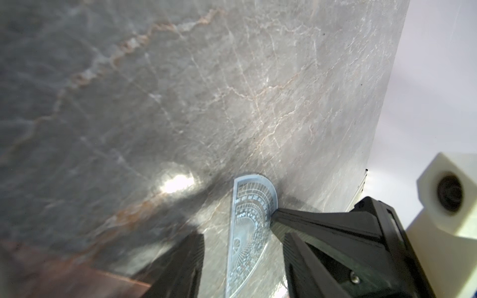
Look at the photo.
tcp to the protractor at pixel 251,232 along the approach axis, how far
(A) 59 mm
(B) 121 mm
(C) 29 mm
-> (C)
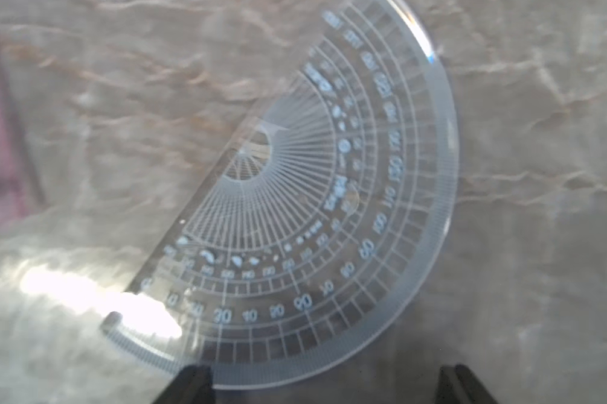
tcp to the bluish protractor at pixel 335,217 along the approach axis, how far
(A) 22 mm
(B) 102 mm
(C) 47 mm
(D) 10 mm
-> (A)
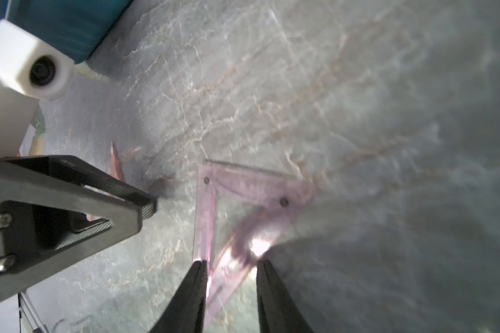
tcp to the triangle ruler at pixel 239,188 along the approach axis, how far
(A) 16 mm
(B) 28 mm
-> (B)
